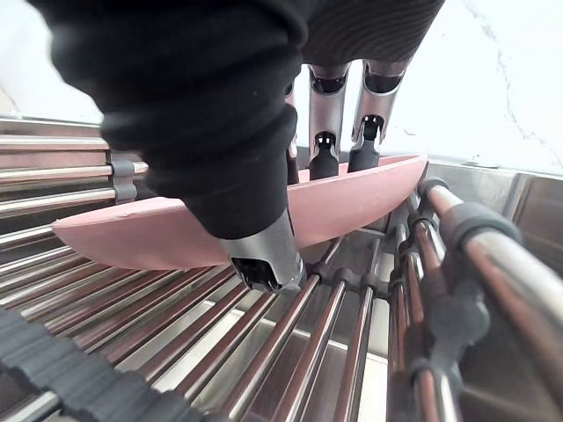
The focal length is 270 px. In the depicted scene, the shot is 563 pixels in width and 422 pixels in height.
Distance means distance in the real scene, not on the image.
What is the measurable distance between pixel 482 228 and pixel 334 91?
0.098 metres

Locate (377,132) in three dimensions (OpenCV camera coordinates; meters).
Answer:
(0.057, -0.049, 0.147)

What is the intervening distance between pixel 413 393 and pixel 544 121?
0.396 meters

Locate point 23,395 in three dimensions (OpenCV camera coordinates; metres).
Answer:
(-0.075, 0.052, 0.077)

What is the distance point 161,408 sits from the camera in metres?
0.070

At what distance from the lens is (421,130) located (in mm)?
351

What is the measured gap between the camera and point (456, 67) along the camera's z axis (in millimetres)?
329

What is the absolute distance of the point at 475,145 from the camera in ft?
1.090

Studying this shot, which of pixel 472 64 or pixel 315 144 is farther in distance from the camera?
pixel 472 64

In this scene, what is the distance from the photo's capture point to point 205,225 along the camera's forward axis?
0.214ft

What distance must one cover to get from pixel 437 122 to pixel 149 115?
39.3 cm

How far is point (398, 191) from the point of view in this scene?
0.114 meters

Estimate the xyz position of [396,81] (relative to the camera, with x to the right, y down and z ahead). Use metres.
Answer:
(0.054, -0.063, 0.119)

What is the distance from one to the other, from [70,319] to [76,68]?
14.1 centimetres

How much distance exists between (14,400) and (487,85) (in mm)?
470

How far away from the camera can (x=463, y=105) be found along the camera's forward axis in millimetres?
332

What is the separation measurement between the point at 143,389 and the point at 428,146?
392mm

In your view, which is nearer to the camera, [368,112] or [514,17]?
[368,112]

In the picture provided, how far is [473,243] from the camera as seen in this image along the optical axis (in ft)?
0.199

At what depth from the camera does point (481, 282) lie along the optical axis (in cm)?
5.6

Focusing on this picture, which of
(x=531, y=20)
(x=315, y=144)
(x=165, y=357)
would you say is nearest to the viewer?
(x=165, y=357)

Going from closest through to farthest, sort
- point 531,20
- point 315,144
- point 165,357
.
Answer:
point 165,357 → point 315,144 → point 531,20

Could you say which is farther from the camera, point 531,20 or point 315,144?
point 531,20
